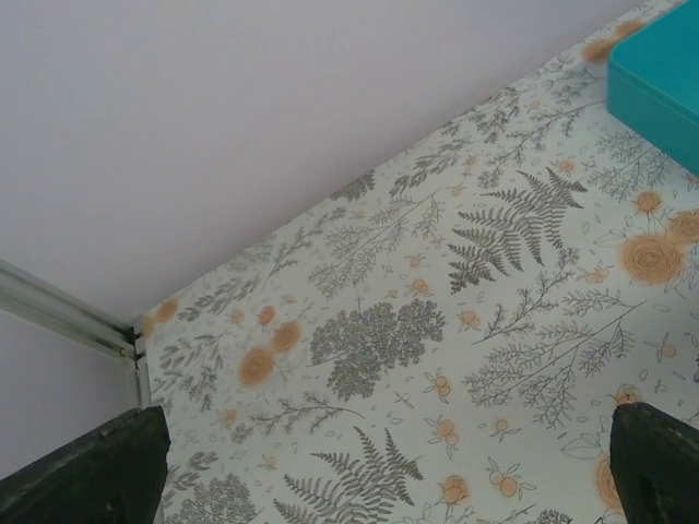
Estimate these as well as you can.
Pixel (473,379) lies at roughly 374 mm from the camera.
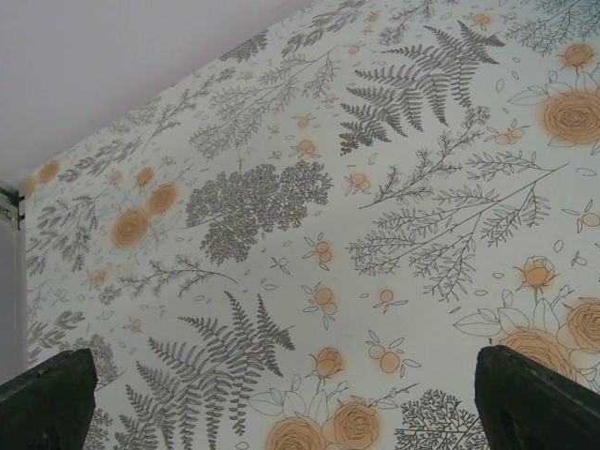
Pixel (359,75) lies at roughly 363 mm from the camera.
